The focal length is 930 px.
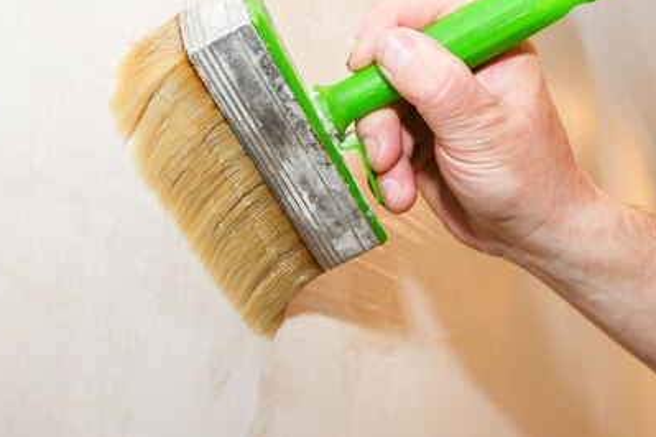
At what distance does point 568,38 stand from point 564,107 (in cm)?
17

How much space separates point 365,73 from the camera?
22.1 inches

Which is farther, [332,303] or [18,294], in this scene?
[332,303]

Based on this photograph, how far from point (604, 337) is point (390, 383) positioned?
84 cm

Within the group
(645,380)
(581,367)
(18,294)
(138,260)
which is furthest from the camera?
(645,380)

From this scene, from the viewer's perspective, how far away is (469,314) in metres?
0.96

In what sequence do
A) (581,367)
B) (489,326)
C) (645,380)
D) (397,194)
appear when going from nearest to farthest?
1. (397,194)
2. (489,326)
3. (581,367)
4. (645,380)

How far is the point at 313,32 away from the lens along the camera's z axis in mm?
728

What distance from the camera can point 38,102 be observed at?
17.7 inches

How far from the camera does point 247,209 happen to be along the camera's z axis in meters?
0.57

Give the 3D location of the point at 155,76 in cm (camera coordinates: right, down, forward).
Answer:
(-10, -8, 51)

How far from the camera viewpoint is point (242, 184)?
56cm

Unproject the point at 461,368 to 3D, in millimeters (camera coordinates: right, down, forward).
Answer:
(131, 148, 915)

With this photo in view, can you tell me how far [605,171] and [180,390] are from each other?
4.23ft

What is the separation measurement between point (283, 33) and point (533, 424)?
0.64 meters

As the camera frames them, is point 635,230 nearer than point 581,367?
Yes

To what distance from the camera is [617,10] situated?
165 cm

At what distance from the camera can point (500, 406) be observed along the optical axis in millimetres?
1019

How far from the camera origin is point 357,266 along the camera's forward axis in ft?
2.39

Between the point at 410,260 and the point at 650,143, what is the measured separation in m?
1.46

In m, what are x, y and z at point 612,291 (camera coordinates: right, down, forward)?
(0.21, 0.05, 0.68)

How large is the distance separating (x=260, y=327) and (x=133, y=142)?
0.51 feet

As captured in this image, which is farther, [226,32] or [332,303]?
[332,303]
